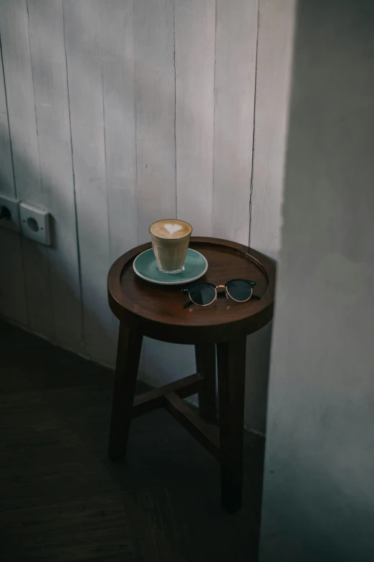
1. Is the cup of coffee located at <170, 244> at a shallower depth than the white socket plate located at <35, 224>?
yes
2. Depth to the teal saucer, please. (in cm)
174
3. Which is nearer to us in this shot, the point at <368, 16> or the stool leg located at <231, 419>?
point at <368, 16>
4. Assess if the point at <350, 444> is at a larger distance from the camera than the point at <249, 99>.
no
5. Let me know the depth of the sunglasses. (in cm)
169
6. Please report the distance between the lens and the point at <136, 276>. (in cm)
177
7. Can you measure the sunglasses located at <212, 293> to the white socket plate located at <35, 224>? (in cm)
68
